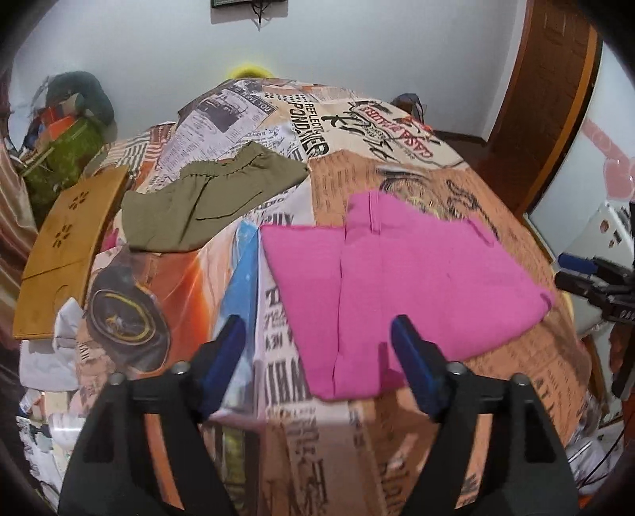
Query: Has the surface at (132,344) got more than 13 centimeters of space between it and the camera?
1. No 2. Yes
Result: 2
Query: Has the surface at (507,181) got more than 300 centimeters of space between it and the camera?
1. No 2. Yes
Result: 1
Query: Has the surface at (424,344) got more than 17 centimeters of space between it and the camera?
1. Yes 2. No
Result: 2
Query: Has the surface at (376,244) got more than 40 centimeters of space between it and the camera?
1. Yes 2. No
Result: 2
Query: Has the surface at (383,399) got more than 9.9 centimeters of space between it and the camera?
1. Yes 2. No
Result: 1
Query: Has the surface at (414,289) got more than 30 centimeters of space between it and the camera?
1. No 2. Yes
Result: 1
